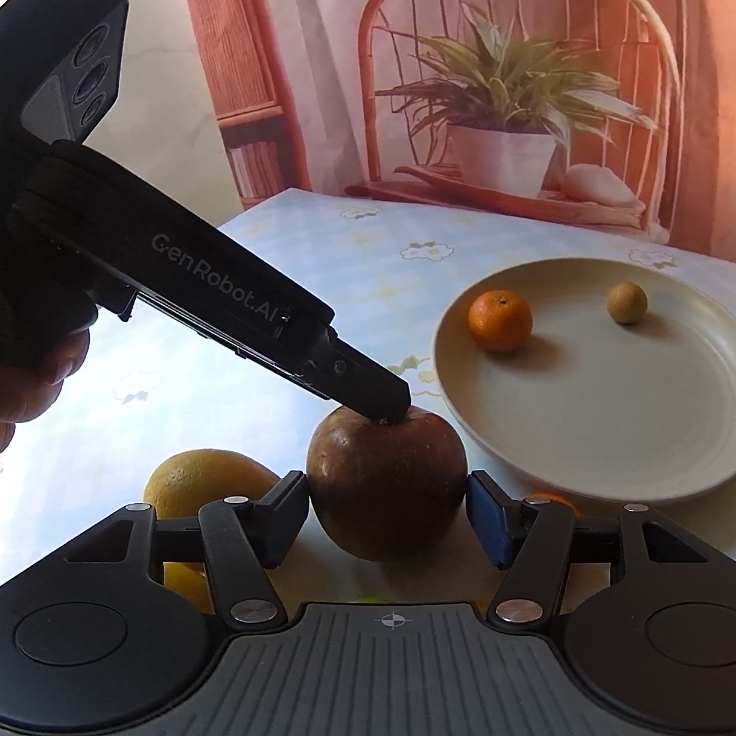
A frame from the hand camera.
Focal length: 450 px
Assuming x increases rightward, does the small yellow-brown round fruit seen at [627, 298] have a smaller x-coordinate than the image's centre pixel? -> No.
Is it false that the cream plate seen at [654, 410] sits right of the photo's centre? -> No.
